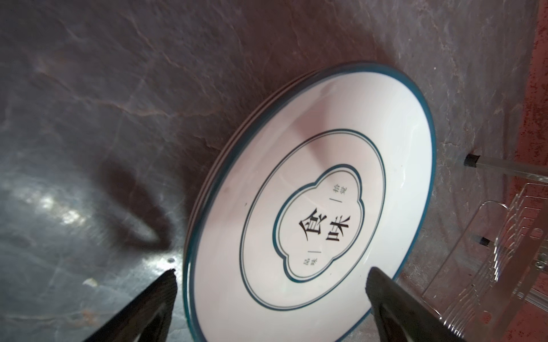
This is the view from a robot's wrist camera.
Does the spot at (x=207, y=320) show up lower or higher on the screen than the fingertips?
The spot at (x=207, y=320) is lower in the picture.
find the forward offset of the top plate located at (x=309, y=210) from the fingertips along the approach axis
That'd be 4.2 cm.
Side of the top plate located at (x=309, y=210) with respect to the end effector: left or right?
My answer: right.
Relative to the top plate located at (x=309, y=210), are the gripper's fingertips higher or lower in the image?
The gripper's fingertips are lower in the image.
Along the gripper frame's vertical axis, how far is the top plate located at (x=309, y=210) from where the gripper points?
Just 0.6 cm up.
